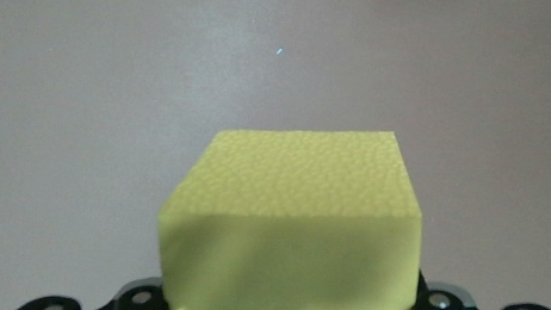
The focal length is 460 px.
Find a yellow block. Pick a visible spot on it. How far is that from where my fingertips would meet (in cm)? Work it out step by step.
Where the fingertips would meet: pixel (302, 270), depth ≈ 16.4 cm
Yellow block: pixel (289, 230), depth ≈ 10.3 cm
Forward = object depth − fingertip depth = 10.3 − 16.4 = -6.1 cm
Right of the fingertips ≈ 0.1 cm
Down from the fingertips ≈ -3.2 cm
Total distance = √(forward² + right² + down²) = √((-6.1)² + 0.1² + (-3.2)²) = 6.9 cm
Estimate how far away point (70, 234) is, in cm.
48.6
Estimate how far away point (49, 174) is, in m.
0.46
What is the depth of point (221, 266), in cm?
10.6
